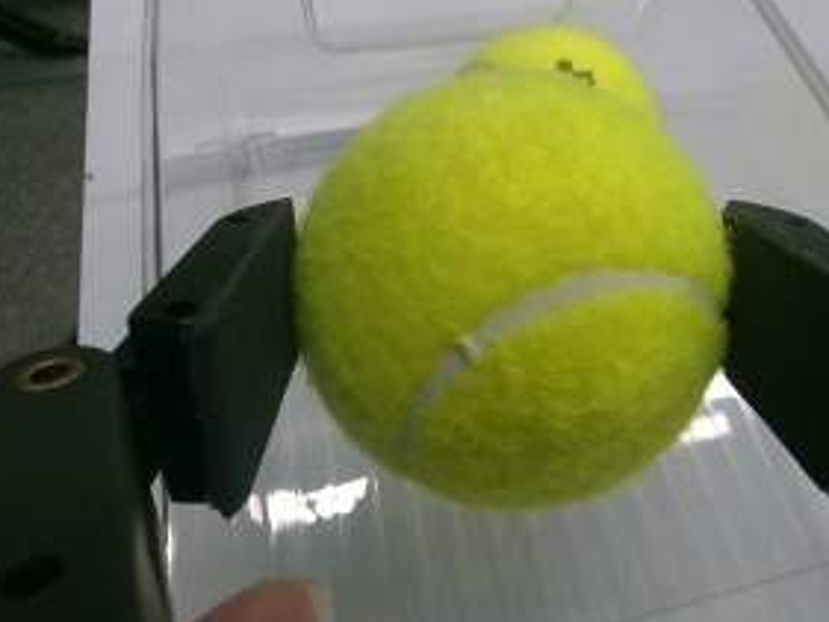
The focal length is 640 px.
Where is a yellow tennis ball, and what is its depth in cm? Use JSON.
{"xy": [514, 263], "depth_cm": 6.6}
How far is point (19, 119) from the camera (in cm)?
107.7
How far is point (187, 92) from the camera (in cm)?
24.2
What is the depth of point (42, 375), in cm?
7.3
